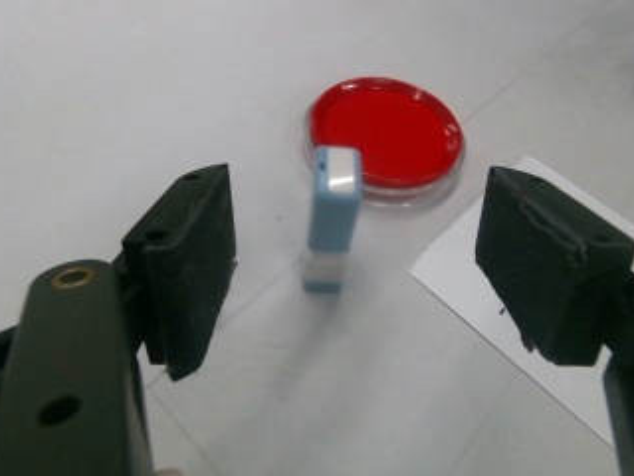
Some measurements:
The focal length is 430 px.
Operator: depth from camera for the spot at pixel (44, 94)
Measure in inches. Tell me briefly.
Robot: Approximately 8.8 inches.
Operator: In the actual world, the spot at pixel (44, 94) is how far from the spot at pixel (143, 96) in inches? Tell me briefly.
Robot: Looks like 1.9 inches.
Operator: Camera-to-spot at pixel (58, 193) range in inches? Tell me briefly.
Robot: Depth: 7.4 inches.
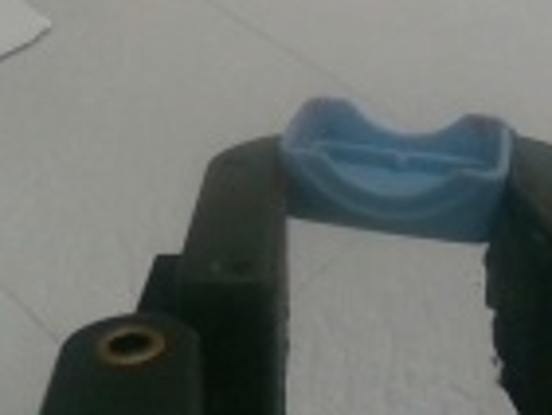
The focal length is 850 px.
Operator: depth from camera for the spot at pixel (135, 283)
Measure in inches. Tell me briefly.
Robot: Approximately 6.5 inches.
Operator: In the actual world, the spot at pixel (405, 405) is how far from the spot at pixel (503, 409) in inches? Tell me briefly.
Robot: Looks like 0.7 inches.
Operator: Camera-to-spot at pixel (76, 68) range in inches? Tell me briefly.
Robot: Depth: 8.1 inches.
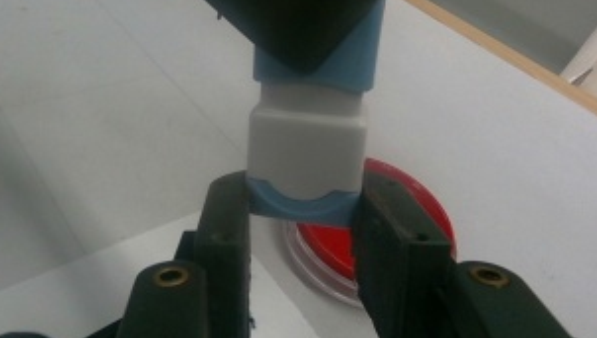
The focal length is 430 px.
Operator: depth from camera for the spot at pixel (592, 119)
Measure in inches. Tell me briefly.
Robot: Approximately 14.1 inches.
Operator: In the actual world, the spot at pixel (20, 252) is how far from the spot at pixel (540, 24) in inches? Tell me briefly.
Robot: Looks like 66.6 inches.
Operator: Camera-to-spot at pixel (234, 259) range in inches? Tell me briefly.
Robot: Depth: 2.8 inches.
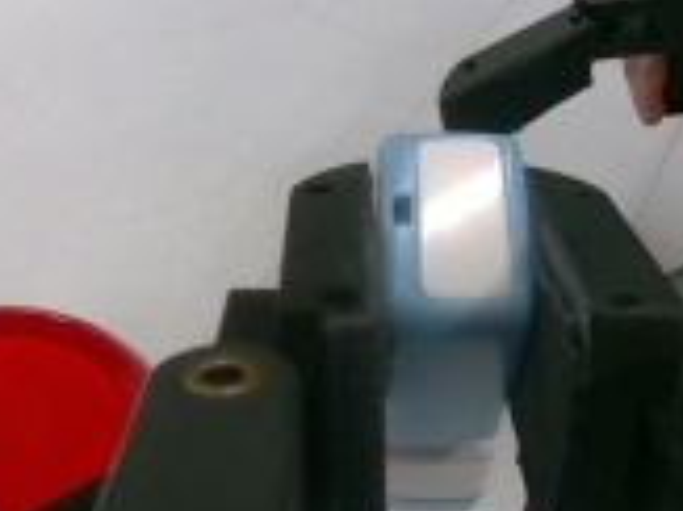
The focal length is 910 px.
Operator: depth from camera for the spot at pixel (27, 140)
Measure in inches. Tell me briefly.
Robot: Approximately 11.7 inches.
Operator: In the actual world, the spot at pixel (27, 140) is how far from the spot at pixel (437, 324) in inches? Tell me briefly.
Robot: Looks like 9.1 inches.
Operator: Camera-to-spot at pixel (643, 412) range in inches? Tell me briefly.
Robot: Depth: 3.3 inches.
